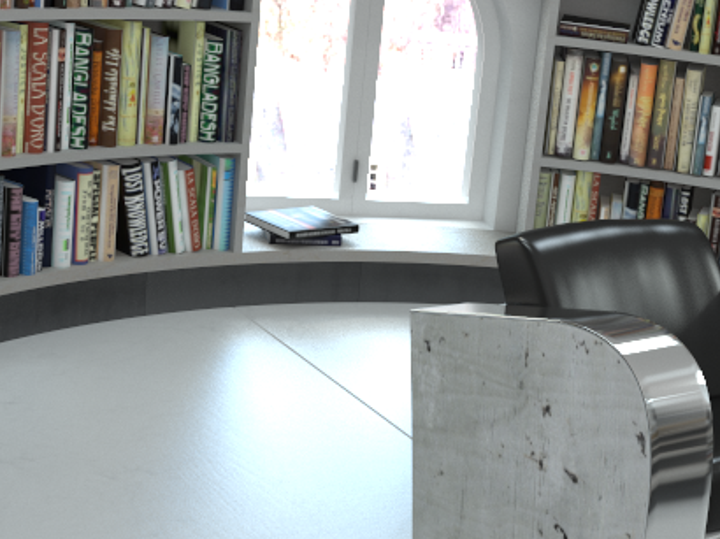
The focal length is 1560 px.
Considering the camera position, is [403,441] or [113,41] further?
[113,41]

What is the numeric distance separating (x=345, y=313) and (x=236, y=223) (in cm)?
44

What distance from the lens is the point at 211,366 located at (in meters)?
4.33

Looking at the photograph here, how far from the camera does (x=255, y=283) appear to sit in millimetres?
4873

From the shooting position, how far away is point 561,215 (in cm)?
502

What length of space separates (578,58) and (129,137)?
140 centimetres

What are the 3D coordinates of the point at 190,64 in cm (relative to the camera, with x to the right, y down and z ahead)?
(-49, -60, 464)

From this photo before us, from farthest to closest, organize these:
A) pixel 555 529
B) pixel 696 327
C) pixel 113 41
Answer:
pixel 113 41
pixel 696 327
pixel 555 529

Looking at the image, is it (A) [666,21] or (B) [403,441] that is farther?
(A) [666,21]

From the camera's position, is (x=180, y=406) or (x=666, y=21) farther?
(x=666, y=21)

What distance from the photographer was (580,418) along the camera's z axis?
8.96 ft

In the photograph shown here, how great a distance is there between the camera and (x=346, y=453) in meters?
3.80

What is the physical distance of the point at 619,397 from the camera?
8.66 feet

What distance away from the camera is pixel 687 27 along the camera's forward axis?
15.8 ft

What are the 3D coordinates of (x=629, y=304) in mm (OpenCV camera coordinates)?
(552, 73, 3164)

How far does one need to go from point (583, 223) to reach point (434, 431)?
54 cm

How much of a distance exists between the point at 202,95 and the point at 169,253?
18.9 inches

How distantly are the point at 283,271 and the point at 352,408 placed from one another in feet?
2.94

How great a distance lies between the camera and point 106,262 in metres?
4.59

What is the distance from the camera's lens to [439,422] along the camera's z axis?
3094 mm

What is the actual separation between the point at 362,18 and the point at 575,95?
2.60ft

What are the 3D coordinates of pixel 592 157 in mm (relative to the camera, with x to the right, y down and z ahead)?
(746, -361, 4958)

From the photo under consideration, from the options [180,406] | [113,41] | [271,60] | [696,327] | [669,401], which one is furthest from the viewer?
[271,60]
